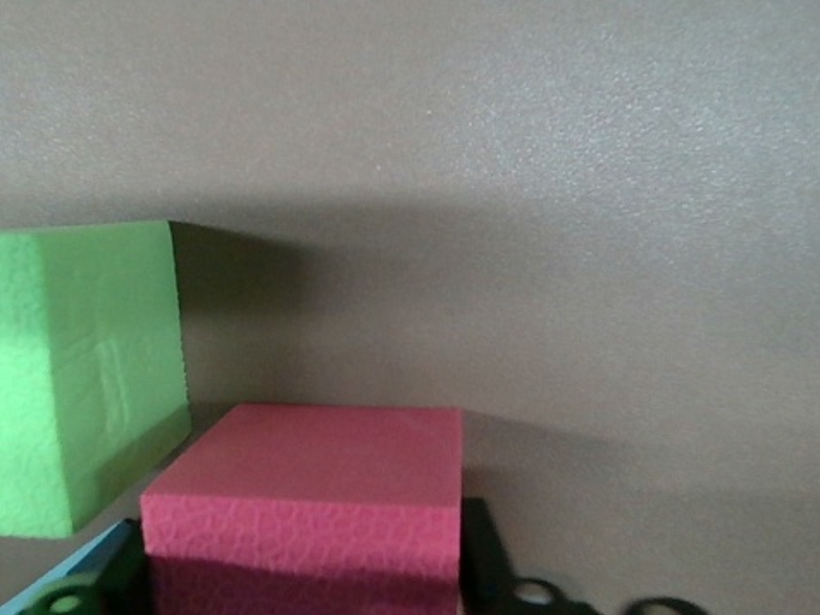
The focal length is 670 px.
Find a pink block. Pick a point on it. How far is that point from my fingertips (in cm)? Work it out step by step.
Where the fingertips would meet: at (318, 526), depth ≈ 16.4 cm
Pink block: at (302, 526), depth ≈ 12.2 cm
Ahead = object depth − fingertip depth = 12.2 − 16.4 = -4.2 cm
Right of the fingertips ≈ 0.0 cm
Down from the fingertips ≈ -1.5 cm
Distance = √(ahead² + right² + down²) = √((-4.2)² + 0.0² + (-1.5)²) = 4.5 cm
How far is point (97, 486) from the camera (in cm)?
13.7
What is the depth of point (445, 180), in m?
0.165
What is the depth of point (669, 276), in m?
0.160
